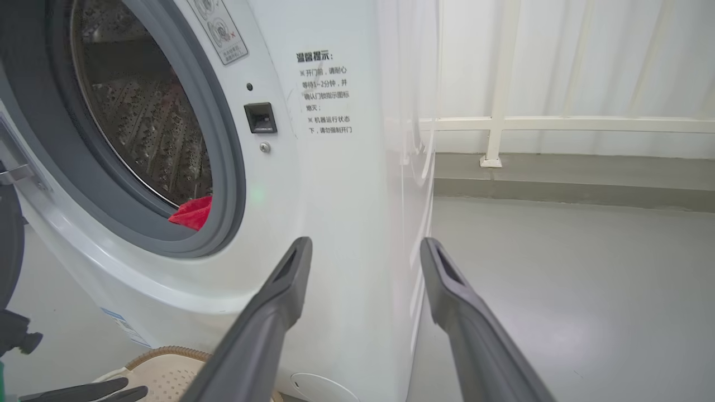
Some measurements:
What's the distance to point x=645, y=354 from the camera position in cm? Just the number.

43.0

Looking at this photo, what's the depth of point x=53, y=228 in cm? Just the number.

38.0

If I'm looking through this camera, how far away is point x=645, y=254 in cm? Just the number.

61.7

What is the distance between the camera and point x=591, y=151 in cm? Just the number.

94.3

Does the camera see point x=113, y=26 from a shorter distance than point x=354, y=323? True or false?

false

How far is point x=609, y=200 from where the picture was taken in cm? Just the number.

80.7

